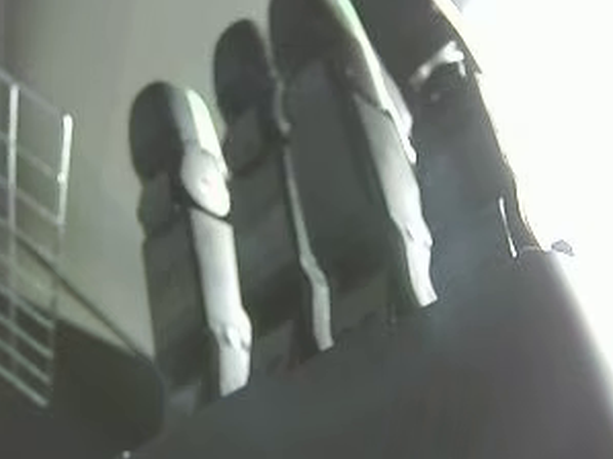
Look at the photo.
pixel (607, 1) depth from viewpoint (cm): 36
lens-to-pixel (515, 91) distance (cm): 39
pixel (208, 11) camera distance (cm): 41
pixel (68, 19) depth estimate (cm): 43
